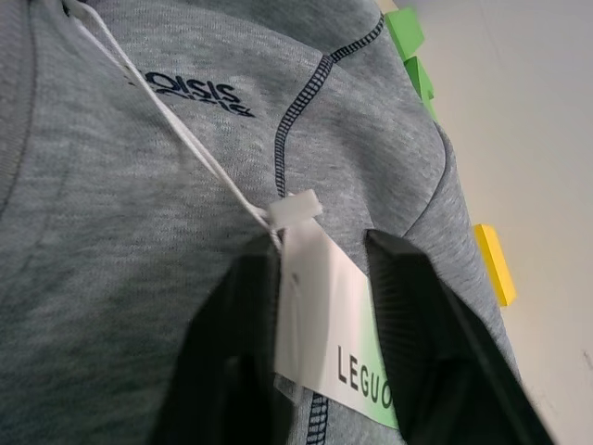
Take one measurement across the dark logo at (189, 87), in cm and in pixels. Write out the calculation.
True span ≈ 3.4 cm
Edge pixels: (143, 75), (241, 102)
Apparent span = √((241 − 143)² + (102 − 75)²) = 102 px
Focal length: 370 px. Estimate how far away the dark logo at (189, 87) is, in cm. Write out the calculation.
Distance from the camera = focal length × true span / apparent span = 370 × 3.4 / 102 = 12.3 cm
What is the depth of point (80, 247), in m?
0.086
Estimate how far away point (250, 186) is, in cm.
12.1
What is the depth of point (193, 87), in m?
0.123
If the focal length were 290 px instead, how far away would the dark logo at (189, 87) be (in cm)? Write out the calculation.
Distance from the camera = focal length × true span / apparent span = 290 × 3.4 / 102 = 9.7 cm
